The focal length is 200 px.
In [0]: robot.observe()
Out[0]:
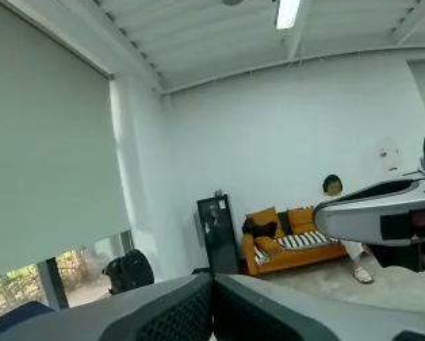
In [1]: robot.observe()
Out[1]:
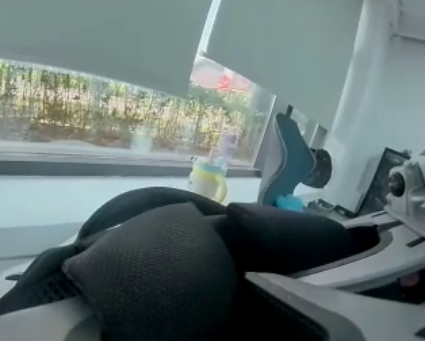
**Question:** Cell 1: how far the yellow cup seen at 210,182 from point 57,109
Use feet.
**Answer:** 2.3

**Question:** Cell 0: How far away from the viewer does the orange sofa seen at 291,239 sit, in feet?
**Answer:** 8.2

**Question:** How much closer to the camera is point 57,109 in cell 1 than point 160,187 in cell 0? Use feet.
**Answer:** 6.2

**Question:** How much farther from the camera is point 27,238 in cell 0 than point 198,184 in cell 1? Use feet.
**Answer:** 0.5

